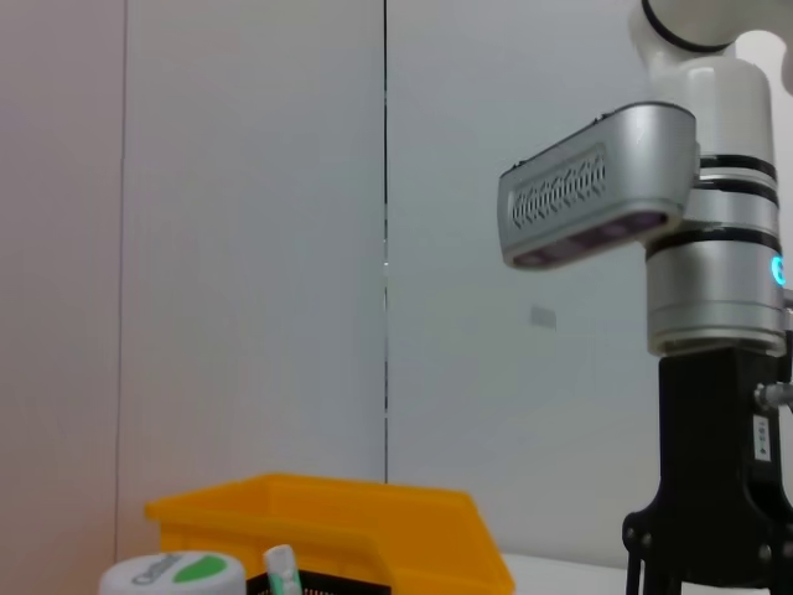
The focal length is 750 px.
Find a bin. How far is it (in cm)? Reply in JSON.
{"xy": [321, 527], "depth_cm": 44.5}
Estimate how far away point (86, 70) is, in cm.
56.5
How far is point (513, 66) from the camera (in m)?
0.861
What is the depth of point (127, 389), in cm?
58.6
